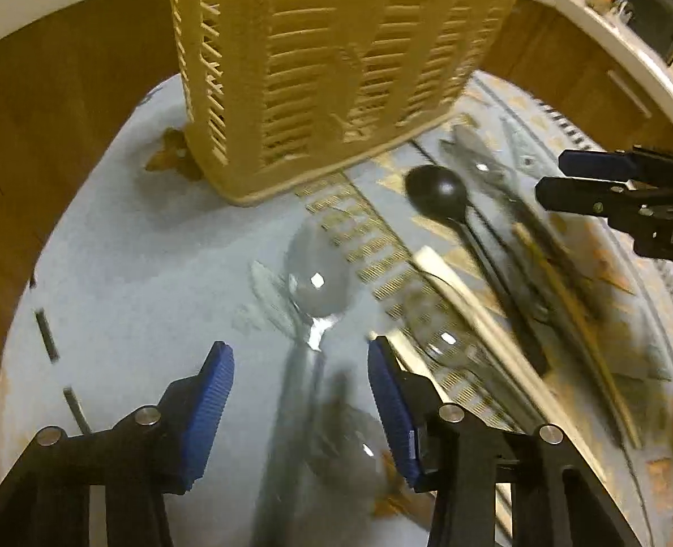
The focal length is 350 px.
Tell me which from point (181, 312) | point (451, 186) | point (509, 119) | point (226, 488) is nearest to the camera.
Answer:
point (226, 488)

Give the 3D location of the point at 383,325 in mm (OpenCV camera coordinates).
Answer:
(24, 27, 177)

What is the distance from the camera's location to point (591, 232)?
0.250 metres

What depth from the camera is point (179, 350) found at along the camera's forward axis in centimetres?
15.0

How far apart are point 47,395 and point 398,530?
18.8cm

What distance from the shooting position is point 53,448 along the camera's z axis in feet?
0.171

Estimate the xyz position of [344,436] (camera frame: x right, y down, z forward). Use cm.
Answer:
(0.5, 7.5, 14.9)

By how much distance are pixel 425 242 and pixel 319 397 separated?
0.361 ft

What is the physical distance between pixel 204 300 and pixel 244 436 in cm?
6.9

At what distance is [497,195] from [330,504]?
9.03 inches

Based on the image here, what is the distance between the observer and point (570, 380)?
0.183m

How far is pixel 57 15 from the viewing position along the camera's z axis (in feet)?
0.434

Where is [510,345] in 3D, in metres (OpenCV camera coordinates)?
(0.099, 0.041, 0.178)

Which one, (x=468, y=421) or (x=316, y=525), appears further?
(x=316, y=525)

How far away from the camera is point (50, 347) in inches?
5.34

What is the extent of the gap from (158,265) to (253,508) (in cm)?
13.0

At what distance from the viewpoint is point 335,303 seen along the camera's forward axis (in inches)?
6.96

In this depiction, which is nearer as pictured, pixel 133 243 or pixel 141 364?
pixel 141 364

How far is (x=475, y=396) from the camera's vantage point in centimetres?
16.7

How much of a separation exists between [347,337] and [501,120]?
0.267 metres

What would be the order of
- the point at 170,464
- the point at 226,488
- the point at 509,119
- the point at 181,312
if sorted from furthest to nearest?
the point at 509,119, the point at 181,312, the point at 226,488, the point at 170,464

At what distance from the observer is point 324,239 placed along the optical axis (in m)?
0.192

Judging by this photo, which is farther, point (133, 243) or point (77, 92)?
point (77, 92)
